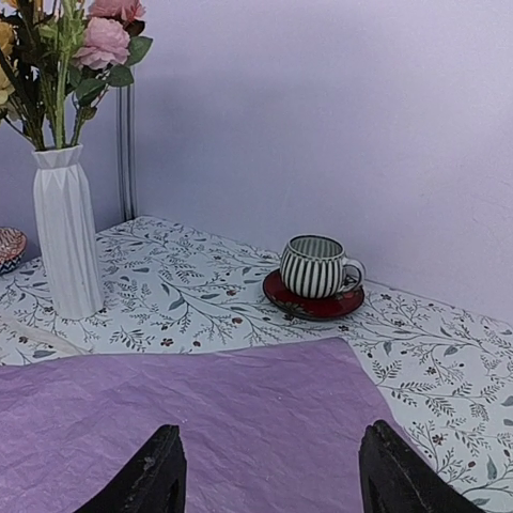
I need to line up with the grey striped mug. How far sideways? right: 6.7 centimeters
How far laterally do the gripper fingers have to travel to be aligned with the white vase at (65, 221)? left: 25.4 centimeters
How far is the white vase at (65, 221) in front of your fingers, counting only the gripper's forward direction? 32.7 centimeters
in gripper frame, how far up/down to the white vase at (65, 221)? down: 4.9 centimeters
